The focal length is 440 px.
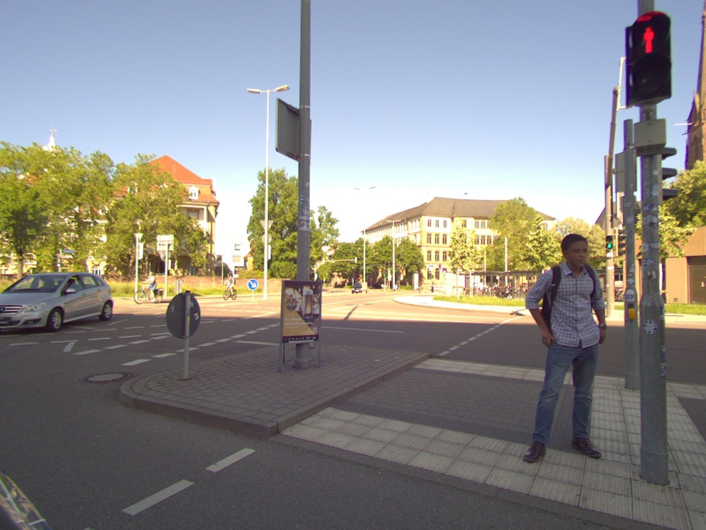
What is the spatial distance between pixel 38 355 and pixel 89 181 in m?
62.5

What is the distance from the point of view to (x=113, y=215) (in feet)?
205

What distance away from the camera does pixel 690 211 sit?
7184 cm

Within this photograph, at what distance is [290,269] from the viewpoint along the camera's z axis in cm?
7601

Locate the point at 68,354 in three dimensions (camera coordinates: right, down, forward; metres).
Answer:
(-5.48, 1.68, 8.52)

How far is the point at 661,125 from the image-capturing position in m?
3.06

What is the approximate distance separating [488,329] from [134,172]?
6233 cm

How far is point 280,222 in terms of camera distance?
260 feet

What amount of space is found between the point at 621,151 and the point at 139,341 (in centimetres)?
1019

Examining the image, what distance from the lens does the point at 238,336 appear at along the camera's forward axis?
11249 mm

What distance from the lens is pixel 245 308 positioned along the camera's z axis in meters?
20.3

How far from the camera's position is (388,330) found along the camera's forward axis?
39.6 feet

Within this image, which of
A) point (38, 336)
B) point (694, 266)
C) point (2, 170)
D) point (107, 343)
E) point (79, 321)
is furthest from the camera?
point (2, 170)

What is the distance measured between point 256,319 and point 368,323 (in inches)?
153

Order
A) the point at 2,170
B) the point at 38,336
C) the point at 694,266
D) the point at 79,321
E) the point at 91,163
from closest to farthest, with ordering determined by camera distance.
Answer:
the point at 38,336, the point at 79,321, the point at 694,266, the point at 2,170, the point at 91,163

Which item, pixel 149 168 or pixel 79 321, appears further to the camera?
pixel 149 168

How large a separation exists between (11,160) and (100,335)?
56.7 metres

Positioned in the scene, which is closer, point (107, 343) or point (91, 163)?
point (107, 343)

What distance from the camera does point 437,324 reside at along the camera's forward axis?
13526 millimetres

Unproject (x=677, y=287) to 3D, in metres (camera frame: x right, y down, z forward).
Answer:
(19.86, 1.33, 27.11)

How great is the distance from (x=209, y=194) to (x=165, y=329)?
70.8 meters

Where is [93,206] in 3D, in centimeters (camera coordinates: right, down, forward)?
(-3922, -859, 6671)

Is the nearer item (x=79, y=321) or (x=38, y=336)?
(x=38, y=336)
